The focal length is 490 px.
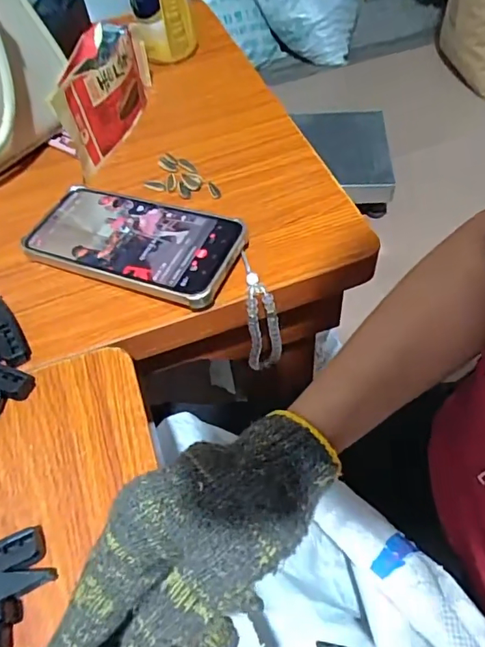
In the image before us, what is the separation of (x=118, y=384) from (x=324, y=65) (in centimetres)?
156.2

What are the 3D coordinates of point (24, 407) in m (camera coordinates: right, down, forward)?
(-0.140, 0.054, 0.318)

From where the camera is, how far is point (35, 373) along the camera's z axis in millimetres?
333

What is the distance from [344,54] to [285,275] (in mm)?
1501

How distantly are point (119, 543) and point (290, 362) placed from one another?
0.35m

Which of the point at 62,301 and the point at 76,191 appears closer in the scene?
the point at 62,301

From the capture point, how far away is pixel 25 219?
1.404ft

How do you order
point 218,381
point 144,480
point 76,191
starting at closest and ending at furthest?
point 144,480
point 76,191
point 218,381

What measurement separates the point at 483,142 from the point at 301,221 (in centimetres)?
111.2

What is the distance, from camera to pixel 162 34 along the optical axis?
0.53 m

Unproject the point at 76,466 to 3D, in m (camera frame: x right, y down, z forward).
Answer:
(-0.099, 0.085, 0.294)

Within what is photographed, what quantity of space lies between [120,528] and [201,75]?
0.48 m

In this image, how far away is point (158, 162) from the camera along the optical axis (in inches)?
17.60

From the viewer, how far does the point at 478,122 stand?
132.3 cm

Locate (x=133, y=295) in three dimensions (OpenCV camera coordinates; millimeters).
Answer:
(-81, -21, 367)

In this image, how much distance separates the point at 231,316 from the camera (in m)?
0.37

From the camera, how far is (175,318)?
355mm

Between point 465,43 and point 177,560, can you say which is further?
point 465,43

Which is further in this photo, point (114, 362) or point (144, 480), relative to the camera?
point (114, 362)

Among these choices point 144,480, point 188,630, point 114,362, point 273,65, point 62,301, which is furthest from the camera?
point 273,65

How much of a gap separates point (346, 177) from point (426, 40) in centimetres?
92.8

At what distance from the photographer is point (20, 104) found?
17.03 inches

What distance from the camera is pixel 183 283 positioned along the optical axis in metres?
0.34
